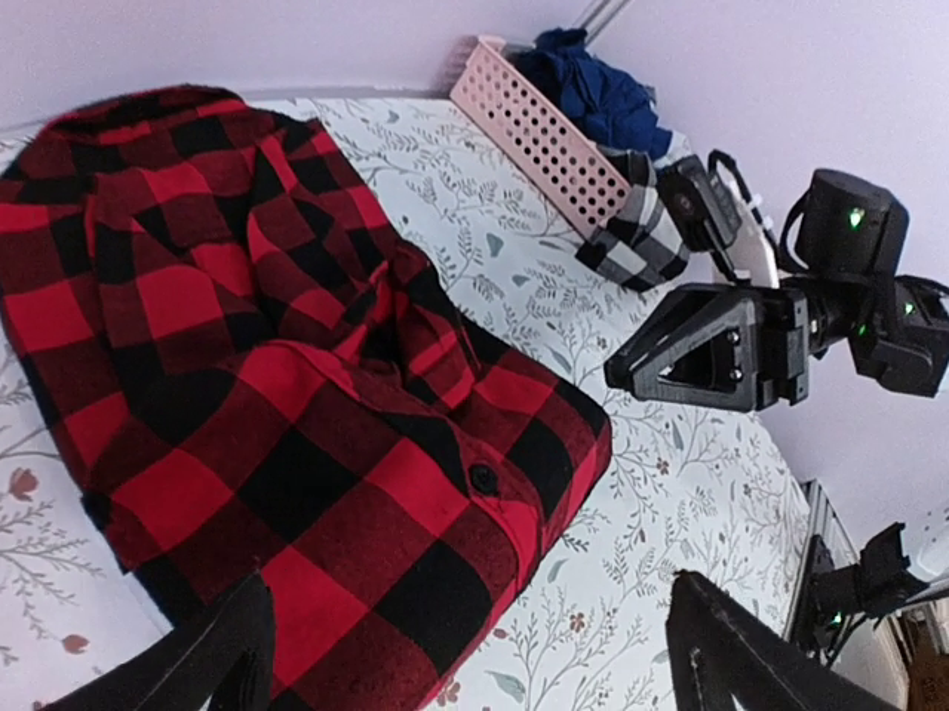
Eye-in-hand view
Are the gripper fingertips closer than 20 centimeters to the tartan at (269, 393)?
Options: Yes | No
Yes
